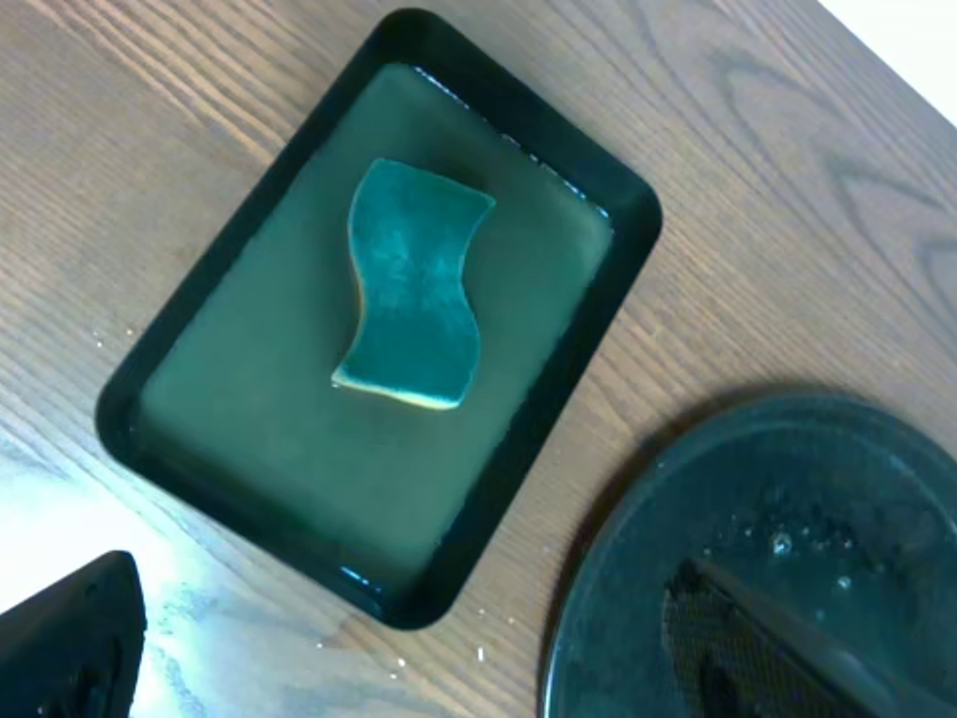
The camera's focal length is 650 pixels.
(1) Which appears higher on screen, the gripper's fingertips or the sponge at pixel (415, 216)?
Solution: the sponge at pixel (415, 216)
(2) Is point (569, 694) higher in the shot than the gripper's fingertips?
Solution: no
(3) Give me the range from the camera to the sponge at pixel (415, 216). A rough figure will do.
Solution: 33 cm
